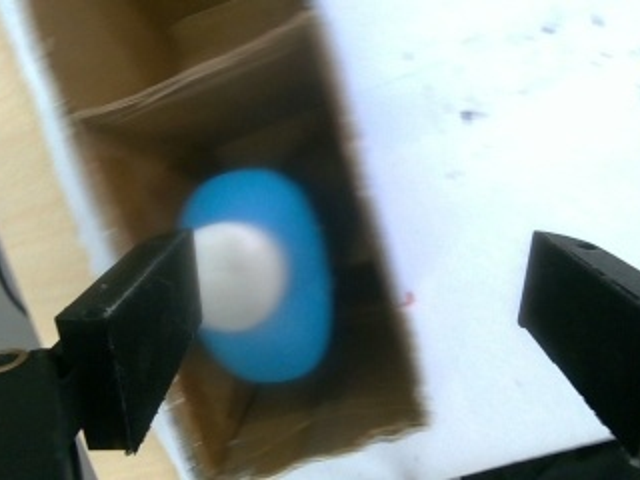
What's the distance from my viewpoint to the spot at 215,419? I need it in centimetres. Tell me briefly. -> Around 19.2 centimetres.
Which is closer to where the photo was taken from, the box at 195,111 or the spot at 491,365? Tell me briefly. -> Looks like the box at 195,111.
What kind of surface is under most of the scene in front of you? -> A white, slightly marked surface
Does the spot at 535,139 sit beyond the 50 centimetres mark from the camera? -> Nope
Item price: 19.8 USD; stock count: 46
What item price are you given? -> 19.8 USD
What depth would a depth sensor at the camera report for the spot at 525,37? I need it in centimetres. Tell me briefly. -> Somewhere near 29.2 centimetres.
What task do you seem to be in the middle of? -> Picking or placing an item at a cardboard box
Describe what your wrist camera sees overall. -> The view looks down at an open brown cardboard container with compartments, and a rounded blue object with a round white part sits in one of them. The container rests on a white surface with a few dark specks, with a light wood-coloured area to the left. Two black gripper fingers reach in from the left and right, and the picture is somewhat blurry.
